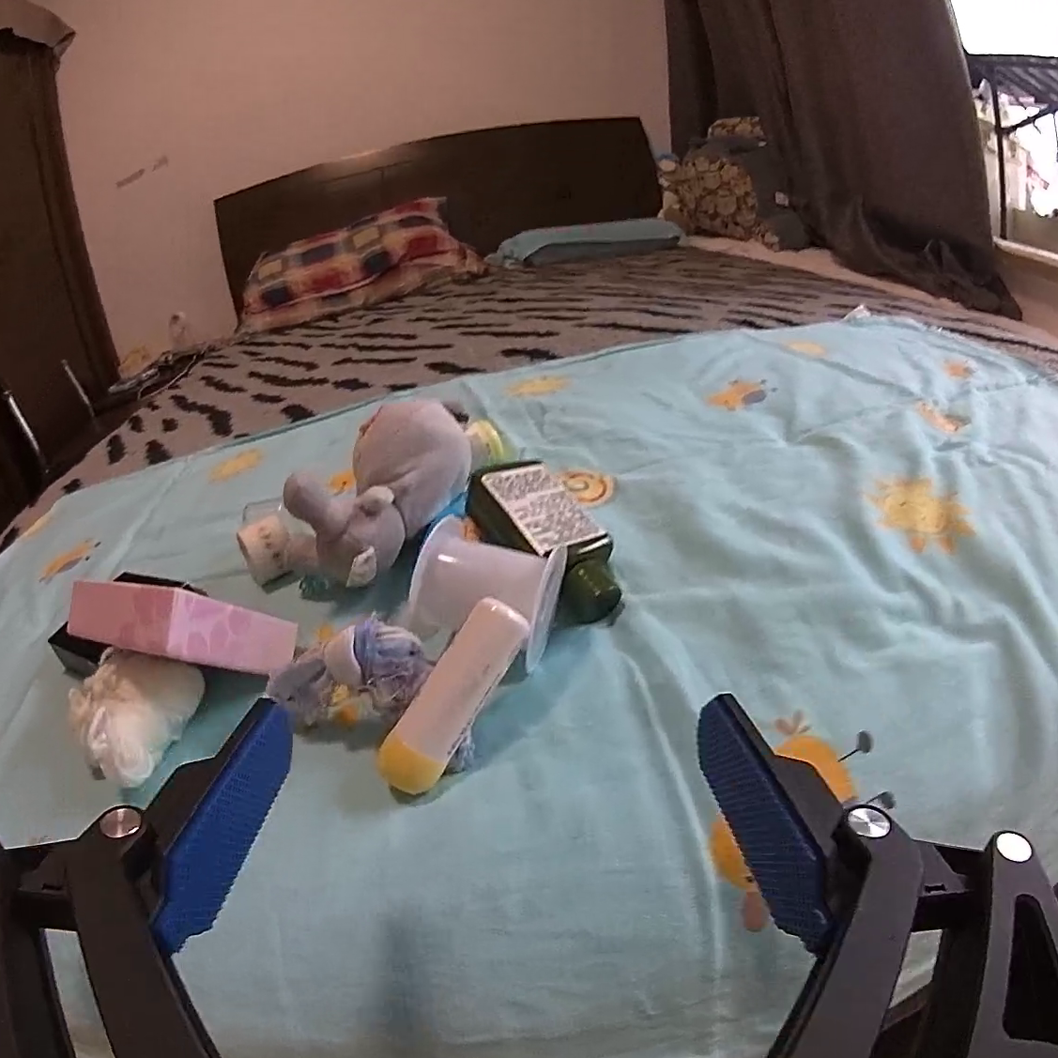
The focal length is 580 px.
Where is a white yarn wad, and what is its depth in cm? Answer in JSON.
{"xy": [139, 700], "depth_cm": 18.7}
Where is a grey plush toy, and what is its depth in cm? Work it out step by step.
Position in the image: (409, 459)
Opposite edges: (287, 562), (463, 428)
Apparent span = sqrt((463 - 287)^2 + (562 - 428)^2) = 221 px
Real span ≈ 11.2 cm
Depth = focal length * real span / apparent span = 580 * 11.2 / 221 = 29.4 cm
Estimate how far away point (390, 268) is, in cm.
137.1
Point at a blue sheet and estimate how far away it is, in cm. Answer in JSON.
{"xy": [879, 527], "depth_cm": 21.8}
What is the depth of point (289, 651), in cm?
23.5
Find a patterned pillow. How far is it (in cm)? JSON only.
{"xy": [394, 252], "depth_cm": 136.9}
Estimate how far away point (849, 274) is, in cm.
95.6
